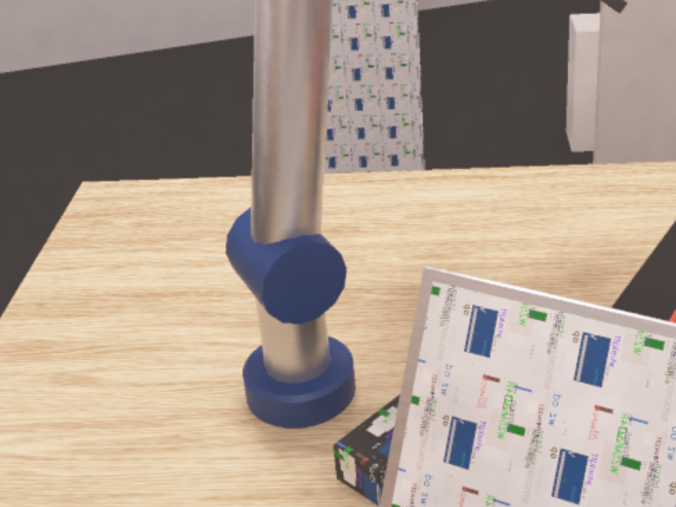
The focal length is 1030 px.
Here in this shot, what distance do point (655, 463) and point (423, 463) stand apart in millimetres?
158

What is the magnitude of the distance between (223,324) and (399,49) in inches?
55.99

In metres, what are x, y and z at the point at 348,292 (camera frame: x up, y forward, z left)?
(-0.039, 1.026, -0.010)

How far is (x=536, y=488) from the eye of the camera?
67.5 centimetres

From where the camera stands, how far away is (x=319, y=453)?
83.8cm

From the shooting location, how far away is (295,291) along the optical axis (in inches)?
31.40

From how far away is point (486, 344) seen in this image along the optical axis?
2.261 feet

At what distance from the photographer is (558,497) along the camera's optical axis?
0.67 meters

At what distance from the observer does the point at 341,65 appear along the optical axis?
7.637 feet

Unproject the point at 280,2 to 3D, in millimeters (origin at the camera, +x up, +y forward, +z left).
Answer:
(173, 703, 40)

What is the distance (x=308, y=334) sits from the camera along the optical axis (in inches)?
33.01

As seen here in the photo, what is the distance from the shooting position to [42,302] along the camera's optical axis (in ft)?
3.47

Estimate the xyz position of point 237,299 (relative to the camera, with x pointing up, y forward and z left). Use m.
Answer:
(-0.046, 1.032, 0.099)

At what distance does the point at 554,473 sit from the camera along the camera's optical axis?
2.194ft
